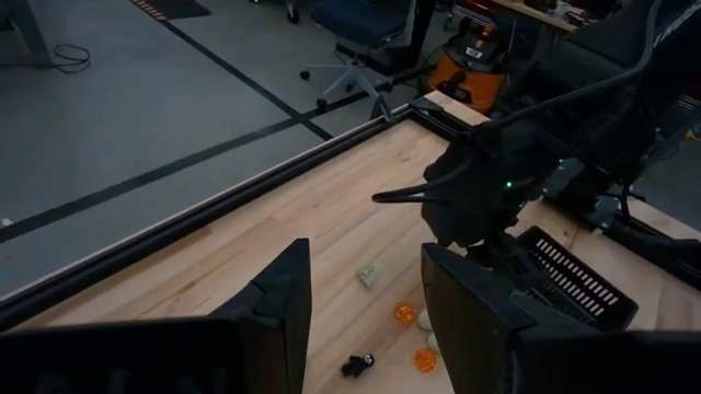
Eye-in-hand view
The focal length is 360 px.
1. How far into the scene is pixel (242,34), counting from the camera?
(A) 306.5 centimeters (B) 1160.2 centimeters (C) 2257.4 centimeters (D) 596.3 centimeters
A
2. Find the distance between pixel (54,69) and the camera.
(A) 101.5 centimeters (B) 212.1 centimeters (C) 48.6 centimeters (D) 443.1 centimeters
B
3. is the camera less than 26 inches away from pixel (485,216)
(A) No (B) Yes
B
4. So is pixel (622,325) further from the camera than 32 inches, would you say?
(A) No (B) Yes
A
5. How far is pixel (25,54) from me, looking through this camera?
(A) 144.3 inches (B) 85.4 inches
B
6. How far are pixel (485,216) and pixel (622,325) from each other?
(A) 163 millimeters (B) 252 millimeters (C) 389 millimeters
B
